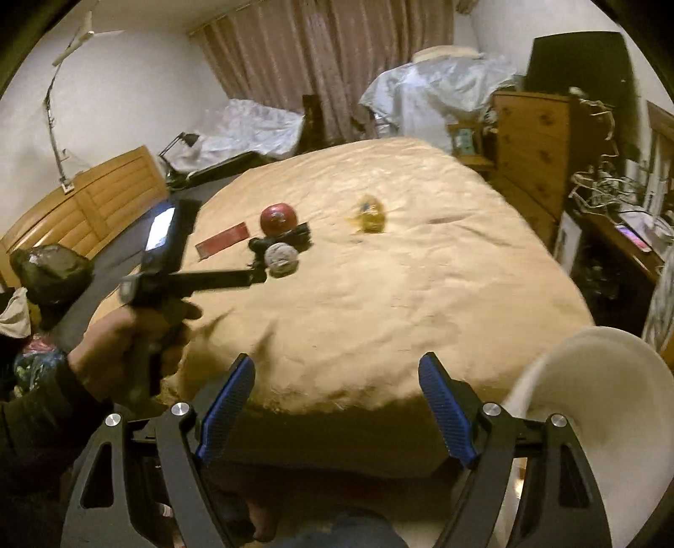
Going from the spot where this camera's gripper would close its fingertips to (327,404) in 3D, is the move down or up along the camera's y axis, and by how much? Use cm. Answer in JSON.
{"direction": "down", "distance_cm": 9.5}

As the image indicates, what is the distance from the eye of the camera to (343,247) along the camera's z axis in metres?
0.471

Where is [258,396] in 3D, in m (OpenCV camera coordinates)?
(-0.097, 0.135, 0.292)

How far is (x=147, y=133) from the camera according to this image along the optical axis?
1502 mm

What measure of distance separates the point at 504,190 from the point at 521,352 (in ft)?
5.777

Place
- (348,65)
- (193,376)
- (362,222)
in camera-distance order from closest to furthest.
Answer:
(193,376) < (362,222) < (348,65)

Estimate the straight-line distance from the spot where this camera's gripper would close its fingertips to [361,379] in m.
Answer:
0.156

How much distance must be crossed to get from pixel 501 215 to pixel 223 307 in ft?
1.845

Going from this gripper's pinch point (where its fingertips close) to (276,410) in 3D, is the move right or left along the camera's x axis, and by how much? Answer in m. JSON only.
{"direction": "left", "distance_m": 0.075}

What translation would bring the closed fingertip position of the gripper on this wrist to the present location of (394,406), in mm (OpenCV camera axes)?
(62, 93, 127)

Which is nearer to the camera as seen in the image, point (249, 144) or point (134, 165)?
point (134, 165)

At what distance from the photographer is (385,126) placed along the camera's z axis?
2.027 meters

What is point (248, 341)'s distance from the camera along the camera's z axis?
34.6 centimetres

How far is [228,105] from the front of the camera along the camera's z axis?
2114 millimetres

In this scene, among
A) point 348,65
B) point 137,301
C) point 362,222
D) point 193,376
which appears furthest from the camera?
point 348,65

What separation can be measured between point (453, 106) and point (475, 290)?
1981 millimetres

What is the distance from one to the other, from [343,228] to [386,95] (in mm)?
2118

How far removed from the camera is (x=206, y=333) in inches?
14.87

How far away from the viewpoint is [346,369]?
0.917ft

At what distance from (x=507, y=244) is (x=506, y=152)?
1.521 m

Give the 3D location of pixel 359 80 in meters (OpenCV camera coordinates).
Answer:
(0.230, -2.140, 2.037)

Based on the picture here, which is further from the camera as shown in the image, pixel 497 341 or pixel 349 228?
pixel 349 228

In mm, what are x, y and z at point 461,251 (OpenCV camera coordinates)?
(200, -58, 381)

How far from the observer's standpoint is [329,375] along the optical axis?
0.280 m

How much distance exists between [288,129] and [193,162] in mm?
939

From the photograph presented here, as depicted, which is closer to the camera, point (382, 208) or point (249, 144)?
point (382, 208)

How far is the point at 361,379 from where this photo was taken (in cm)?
27.0
